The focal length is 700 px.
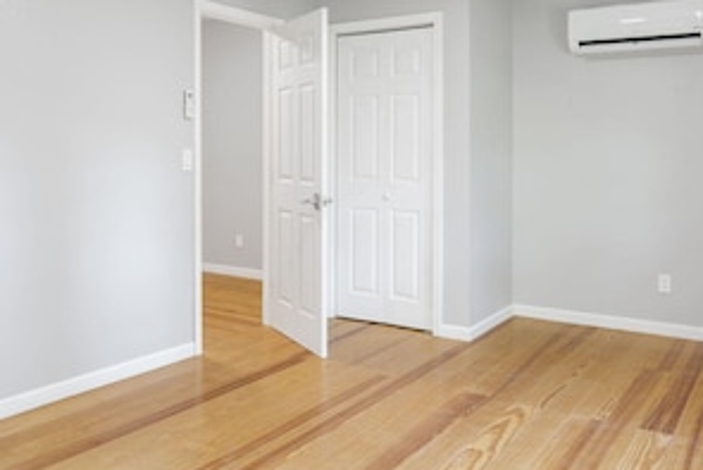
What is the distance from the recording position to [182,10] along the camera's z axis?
3806 millimetres

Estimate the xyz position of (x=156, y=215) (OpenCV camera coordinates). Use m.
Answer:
(-1.09, -0.12, 3.80)

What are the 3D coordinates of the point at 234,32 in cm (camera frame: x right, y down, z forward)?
(-114, -197, 646)

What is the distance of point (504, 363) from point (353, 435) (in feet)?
4.43

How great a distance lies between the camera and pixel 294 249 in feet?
15.0

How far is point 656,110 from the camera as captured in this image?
183 inches

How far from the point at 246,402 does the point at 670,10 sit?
3.44m

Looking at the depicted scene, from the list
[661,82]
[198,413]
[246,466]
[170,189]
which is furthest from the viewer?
[661,82]

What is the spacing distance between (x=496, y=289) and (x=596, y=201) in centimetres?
91

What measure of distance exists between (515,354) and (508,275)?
984 mm

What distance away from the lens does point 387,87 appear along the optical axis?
476 centimetres

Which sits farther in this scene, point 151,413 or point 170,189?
point 170,189

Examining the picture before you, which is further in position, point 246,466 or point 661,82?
point 661,82

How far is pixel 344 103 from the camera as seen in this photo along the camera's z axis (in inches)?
195

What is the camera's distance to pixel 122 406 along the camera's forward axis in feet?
10.9

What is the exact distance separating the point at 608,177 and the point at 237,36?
3.60 meters

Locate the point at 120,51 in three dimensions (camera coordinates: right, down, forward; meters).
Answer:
(-1.21, -0.96, 3.47)

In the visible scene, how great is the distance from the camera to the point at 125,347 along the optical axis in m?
3.70

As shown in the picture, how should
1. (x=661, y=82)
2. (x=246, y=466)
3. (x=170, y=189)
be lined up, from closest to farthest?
(x=246, y=466), (x=170, y=189), (x=661, y=82)

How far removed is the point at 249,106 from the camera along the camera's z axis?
6.53 metres

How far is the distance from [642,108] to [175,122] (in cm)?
304

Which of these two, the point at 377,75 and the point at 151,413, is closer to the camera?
the point at 151,413

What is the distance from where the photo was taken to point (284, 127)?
4.64m
